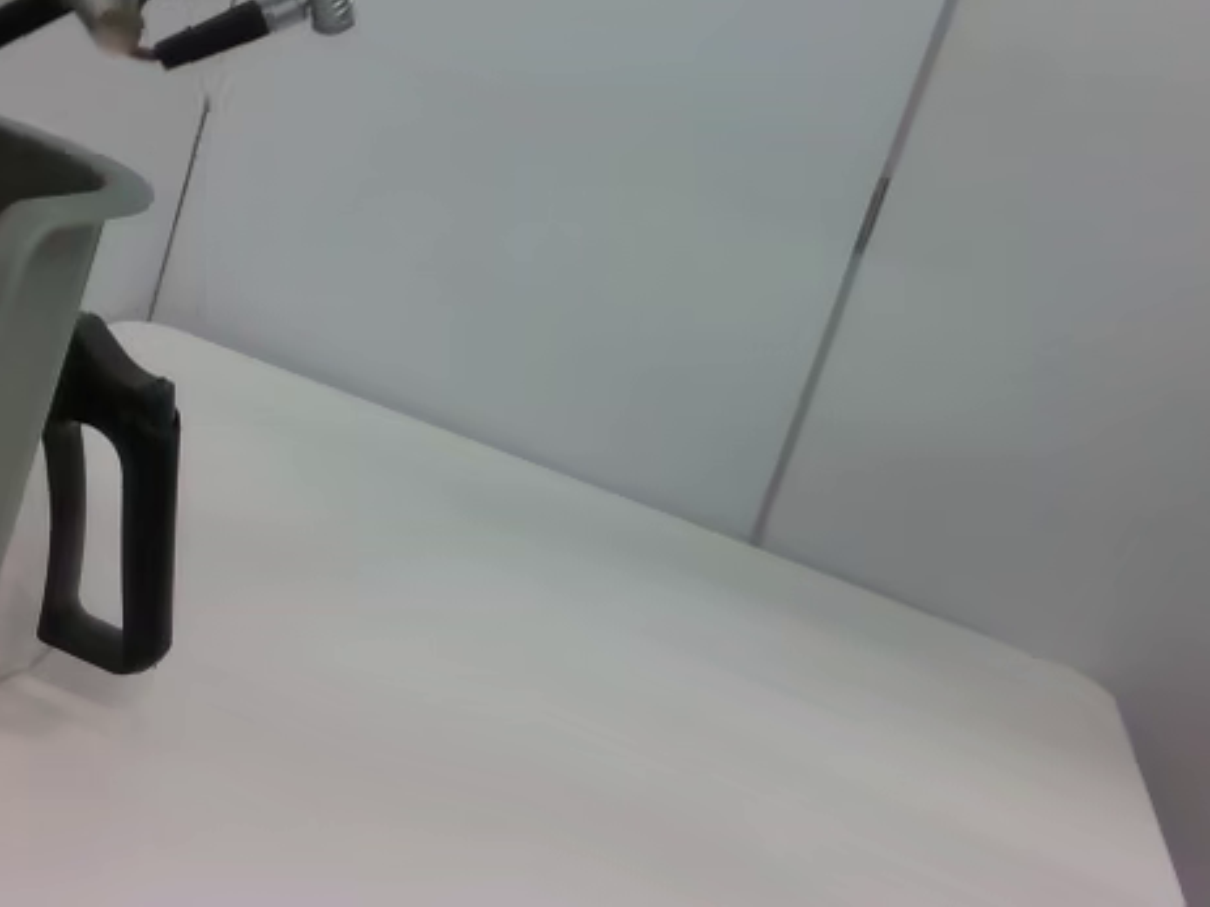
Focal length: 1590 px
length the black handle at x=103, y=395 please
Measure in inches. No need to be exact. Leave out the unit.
4
